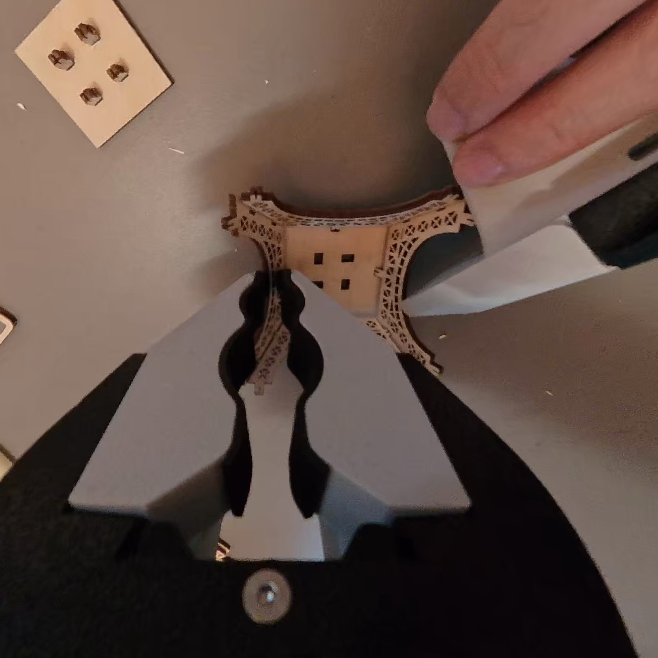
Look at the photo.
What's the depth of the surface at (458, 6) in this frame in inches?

4.6

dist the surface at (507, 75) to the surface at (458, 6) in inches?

2.1

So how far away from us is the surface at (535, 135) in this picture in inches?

3.6

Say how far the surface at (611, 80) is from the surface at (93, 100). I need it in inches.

4.9

